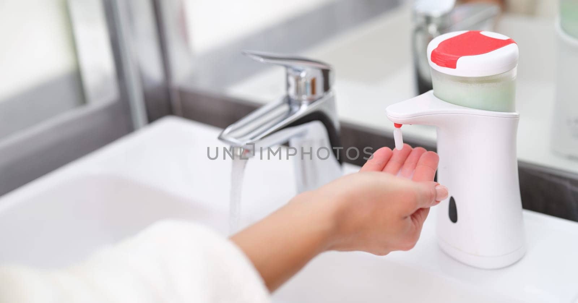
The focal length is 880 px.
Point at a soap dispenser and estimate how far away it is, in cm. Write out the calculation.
Pixel: (473, 145)
Endpoints: (462, 32), (488, 268)
Span in pixels = sqrt((488 - 462)**2 + (268 - 32)**2) = 237 px
Real span ~ 19.0 cm
Distance from the camera = focal length * real span / span in pixels = 880 * 19.0 / 237 = 70.5 cm
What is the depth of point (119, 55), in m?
1.050
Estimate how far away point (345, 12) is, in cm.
97.9
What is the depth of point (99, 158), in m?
0.986
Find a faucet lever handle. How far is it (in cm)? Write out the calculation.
Pixel: (300, 75)
Endpoints: (244, 50), (330, 88)
Span in pixels = sqrt((330 - 244)**2 + (88 - 50)**2) = 94 px
Real span ~ 8.5 cm
Distance from the camera = focal length * real span / span in pixels = 880 * 8.5 / 94 = 79.6 cm
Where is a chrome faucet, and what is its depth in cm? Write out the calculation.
Pixel: (296, 122)
Endpoints: (284, 56), (305, 190)
Span in pixels = sqrt((305 - 284)**2 + (190 - 56)**2) = 136 px
Real span ~ 12.5 cm
Distance from the camera = focal length * real span / span in pixels = 880 * 12.5 / 136 = 80.9 cm
